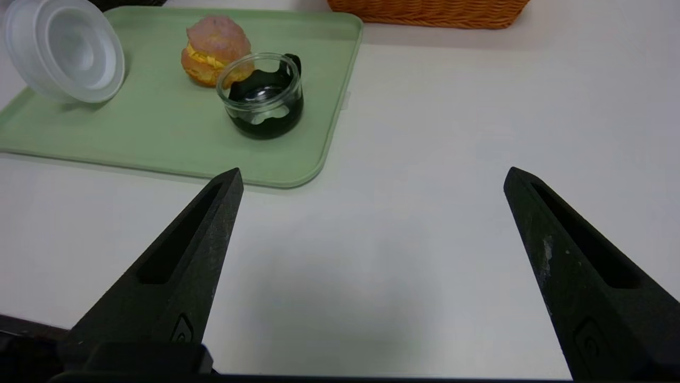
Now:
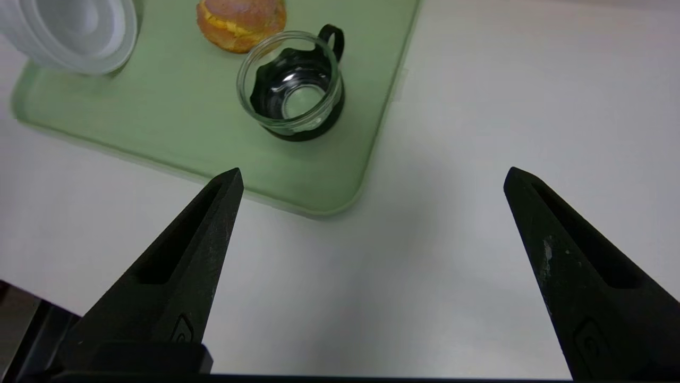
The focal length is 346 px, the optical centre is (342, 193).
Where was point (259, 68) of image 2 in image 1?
[234, 82]
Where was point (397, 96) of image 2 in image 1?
[344, 105]
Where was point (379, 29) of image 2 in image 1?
[327, 67]
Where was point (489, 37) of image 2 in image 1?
[407, 68]
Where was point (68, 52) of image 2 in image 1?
[66, 75]
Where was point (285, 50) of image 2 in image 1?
[255, 71]
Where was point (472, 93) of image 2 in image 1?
[401, 101]
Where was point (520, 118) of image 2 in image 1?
[438, 113]
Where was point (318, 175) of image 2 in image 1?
[283, 162]
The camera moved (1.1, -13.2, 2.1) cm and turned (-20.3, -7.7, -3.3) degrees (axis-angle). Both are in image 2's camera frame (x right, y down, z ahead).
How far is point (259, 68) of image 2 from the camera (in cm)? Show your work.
Match in image 1: (234, 82)
Lens distortion: small
Without the rotation = (234, 82) rotated by (20.3, 7.7, 3.3) degrees = (278, -77)
Shift in y = -77 − 68 = -145 px
Pixels from centre = -77 − 193 = -270 px
Depth = (focal length × move down − pixels from centre × move ahead) ÷ shift = (346 × (-13.2) − (-270) × 2.1) ÷ (-145) = (-4567.2 − (-567)) ÷ (-145) = -4000.2 ÷ (-145) = 27.6 cm
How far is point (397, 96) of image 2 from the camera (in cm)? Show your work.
Match in image 1: (344, 105)
Lens distortion: small
Without the rotation = (344, 105) rotated by (20.3, 7.7, 3.3) degrees = (406, -46)
Shift in y = -46 − 96 = -142 px
Pixels from centre = -46 − 193 = -239 px
Depth = (focal length × move down − pixels from centre × move ahead) ÷ shift = (346 × (-13.2) − (-239) × 2.1) ÷ (-142) = (-4567.2 − (-501.9)) ÷ (-142) = -4065.3 ÷ (-142) = 28.6 cm
